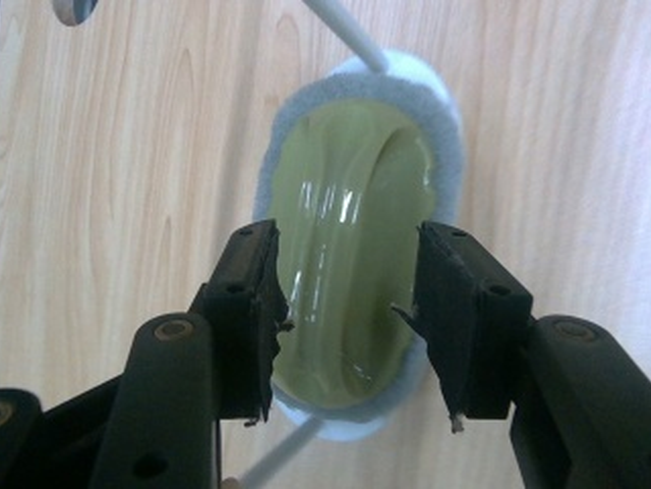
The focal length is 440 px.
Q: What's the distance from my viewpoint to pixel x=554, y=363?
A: 0.065 m
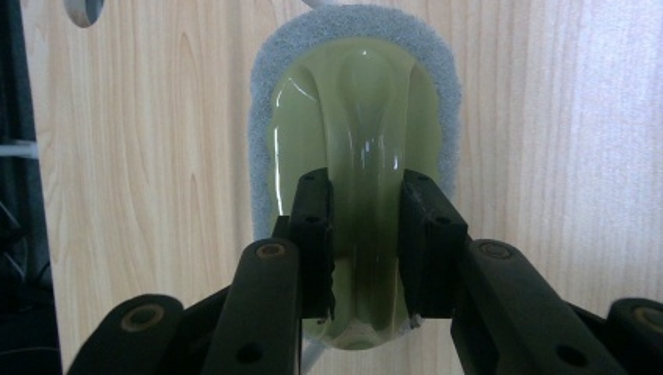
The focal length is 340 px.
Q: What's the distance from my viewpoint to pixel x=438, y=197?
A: 0.088 m
